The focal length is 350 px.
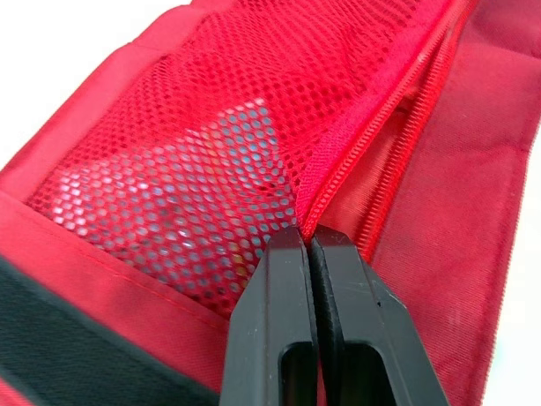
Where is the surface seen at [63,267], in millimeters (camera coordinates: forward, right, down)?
(101, -60, 19)

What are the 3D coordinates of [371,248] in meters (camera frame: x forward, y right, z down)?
(0.098, 0.029, 0.013)

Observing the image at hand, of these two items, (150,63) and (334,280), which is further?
(150,63)

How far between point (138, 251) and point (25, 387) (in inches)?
1.66

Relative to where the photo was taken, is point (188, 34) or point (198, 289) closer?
point (198, 289)

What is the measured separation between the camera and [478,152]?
0.110 metres

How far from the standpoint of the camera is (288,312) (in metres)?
0.060

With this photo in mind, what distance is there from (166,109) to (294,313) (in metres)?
0.090

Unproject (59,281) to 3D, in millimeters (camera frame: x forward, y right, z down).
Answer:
(99, -61, 23)

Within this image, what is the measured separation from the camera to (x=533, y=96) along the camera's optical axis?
11.8 cm

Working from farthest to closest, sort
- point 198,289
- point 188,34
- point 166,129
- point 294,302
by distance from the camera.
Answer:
point 188,34 > point 166,129 > point 198,289 > point 294,302

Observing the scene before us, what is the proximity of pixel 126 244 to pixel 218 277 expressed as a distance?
0.030 metres

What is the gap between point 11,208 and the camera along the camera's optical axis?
4.45 inches

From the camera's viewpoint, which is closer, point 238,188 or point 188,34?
point 238,188

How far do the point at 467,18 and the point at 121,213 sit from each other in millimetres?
144

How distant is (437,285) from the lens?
9.3cm

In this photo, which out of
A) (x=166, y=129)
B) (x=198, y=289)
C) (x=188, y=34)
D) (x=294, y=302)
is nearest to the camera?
(x=294, y=302)

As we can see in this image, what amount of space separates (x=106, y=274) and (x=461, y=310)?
9.7 centimetres

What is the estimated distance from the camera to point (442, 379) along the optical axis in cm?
8.3

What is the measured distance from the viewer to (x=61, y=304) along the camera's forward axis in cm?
9.6

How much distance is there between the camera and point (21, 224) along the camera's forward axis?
0.359ft

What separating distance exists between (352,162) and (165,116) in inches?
2.61

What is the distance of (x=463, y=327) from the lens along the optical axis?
87 mm
